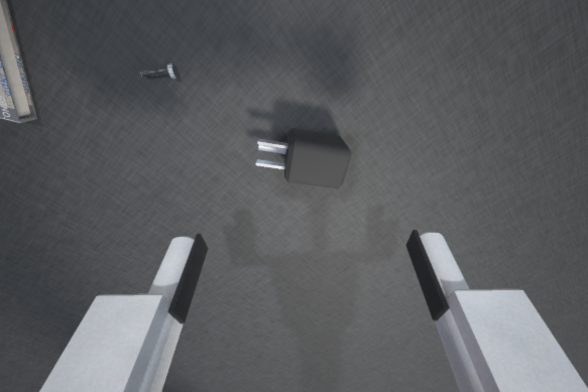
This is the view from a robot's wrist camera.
> Give the horizontal offset in the image from the fingertips to the plug at <310, 157>. [inches] Answer in a sentence.
The TCP must translate sideways to align with the plug at <310, 157>, by 0.1 in right.
> How far ahead of the fingertips is the plug at <310, 157>, measured along the gripper's pointing direction (inches)? Answer in a sentence.
To be level with the plug at <310, 157>, the gripper must still advance 2.1 in.
> How far forward until the jaws are level with the bolt at <163, 72> (inches)? Answer in a sentence.
In the gripper's forward direction, the gap from the tips to the bolt at <163, 72> measures 3.4 in.
> Is the bolt at <163, 72> right of the gripper or left of it? Answer in a sentence.
Compared with the jaws, the bolt at <163, 72> is off to the left.
> from the fingertips, is pixel <573, 136> under 10 in away
Yes
